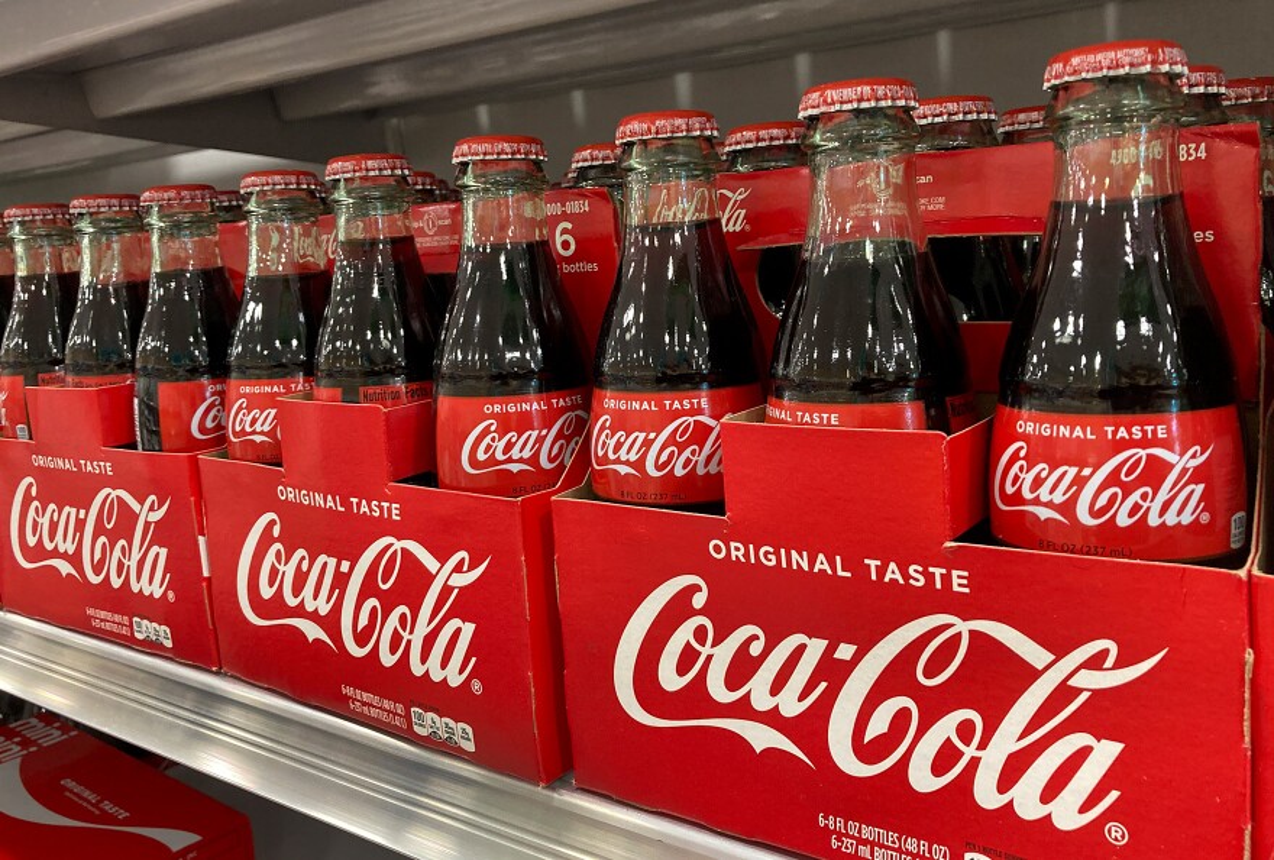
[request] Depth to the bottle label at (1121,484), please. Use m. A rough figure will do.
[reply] 0.31 m or so.
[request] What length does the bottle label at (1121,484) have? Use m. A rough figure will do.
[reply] My estimate is 0.06 m.
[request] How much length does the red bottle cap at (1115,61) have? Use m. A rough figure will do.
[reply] 0.03 m.
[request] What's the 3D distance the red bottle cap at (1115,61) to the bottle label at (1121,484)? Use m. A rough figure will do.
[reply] approx 0.09 m
